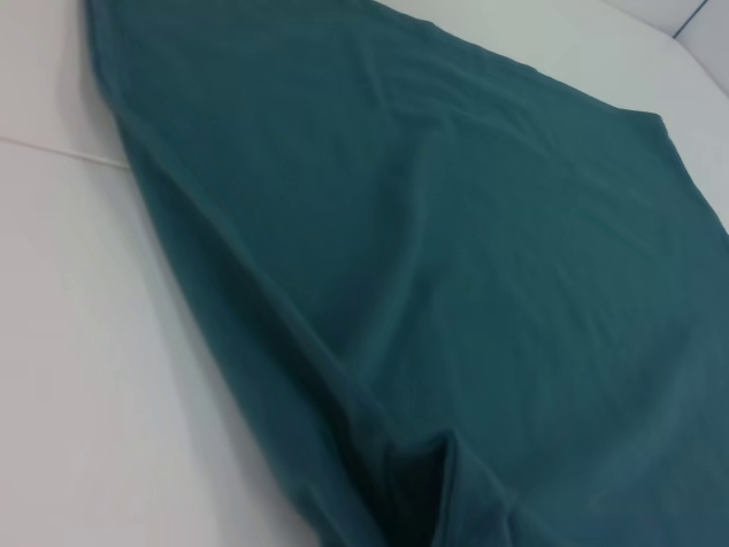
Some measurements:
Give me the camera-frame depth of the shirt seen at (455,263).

Approximately 36.7 centimetres.

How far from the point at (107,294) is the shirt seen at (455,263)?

Approximately 18.3 centimetres.

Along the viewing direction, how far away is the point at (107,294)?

Approximately 24.7 centimetres.

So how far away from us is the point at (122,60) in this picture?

Approximately 34.3 centimetres.

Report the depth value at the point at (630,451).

Approximately 33.1 centimetres.

